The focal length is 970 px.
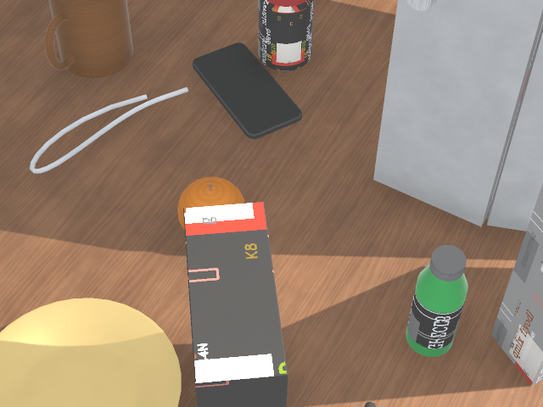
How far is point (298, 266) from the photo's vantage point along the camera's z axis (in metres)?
0.990

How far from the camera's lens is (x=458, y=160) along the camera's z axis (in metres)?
0.972

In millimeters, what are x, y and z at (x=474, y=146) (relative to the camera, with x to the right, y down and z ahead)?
(198, -56, 947)

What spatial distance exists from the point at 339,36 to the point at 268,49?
116 millimetres

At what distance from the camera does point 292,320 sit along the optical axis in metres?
0.949

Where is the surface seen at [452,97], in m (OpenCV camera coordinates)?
(0.171, -0.100, 0.919)

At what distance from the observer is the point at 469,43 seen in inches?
34.02

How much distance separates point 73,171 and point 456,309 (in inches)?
17.85

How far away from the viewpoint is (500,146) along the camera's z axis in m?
0.929

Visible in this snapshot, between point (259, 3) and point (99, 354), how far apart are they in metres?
0.452

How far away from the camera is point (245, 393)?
687 mm

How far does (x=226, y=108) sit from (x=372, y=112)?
0.171 m

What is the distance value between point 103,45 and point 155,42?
0.094 meters

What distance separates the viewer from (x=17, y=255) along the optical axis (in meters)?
0.995

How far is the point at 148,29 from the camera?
122.5 centimetres

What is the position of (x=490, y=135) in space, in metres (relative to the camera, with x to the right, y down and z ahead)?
(0.209, -0.065, 0.926)

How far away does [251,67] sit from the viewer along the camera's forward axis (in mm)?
1169

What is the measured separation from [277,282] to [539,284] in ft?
0.876
